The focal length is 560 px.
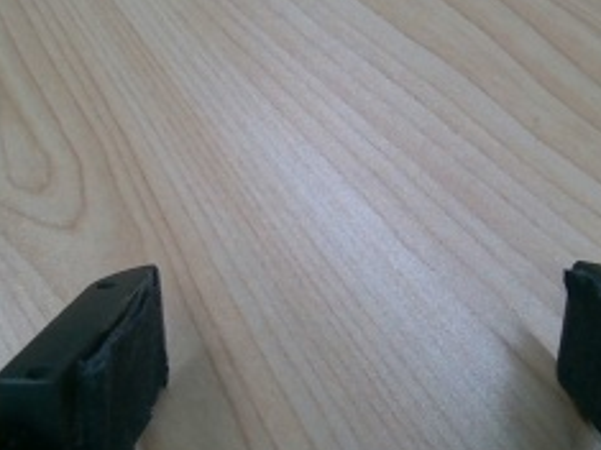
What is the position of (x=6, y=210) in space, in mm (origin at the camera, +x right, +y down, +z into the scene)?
(-66, -3, 125)

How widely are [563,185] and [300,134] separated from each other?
0.06m

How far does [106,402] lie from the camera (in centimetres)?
6.7

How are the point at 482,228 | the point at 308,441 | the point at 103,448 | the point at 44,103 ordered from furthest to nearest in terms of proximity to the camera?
the point at 44,103 → the point at 482,228 → the point at 308,441 → the point at 103,448

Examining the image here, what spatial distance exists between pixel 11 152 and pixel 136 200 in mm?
35

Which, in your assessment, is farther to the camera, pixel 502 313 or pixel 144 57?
pixel 144 57

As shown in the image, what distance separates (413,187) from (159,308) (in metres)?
0.07

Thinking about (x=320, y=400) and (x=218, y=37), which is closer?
(x=320, y=400)

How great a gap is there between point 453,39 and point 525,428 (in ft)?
0.34

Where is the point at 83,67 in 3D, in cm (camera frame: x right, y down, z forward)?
(-5.7, -4.1, 14.9)

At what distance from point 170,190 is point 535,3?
4.68 inches

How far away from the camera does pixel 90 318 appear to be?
7.3 cm

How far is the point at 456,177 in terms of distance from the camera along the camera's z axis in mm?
130

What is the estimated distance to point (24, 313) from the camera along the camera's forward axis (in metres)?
0.11

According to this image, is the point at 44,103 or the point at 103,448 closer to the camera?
the point at 103,448

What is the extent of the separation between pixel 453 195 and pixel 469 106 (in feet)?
0.10

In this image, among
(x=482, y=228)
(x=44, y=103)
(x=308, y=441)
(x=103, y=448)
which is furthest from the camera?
(x=44, y=103)

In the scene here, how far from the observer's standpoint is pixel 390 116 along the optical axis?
5.52 inches

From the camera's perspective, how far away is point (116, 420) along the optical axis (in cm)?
7.0

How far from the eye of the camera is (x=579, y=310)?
0.09 meters

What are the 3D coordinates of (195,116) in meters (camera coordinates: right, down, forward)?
(-0.026, -0.027, 0.140)

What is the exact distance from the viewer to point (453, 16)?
0.16 metres

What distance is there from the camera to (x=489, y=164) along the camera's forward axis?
132 mm
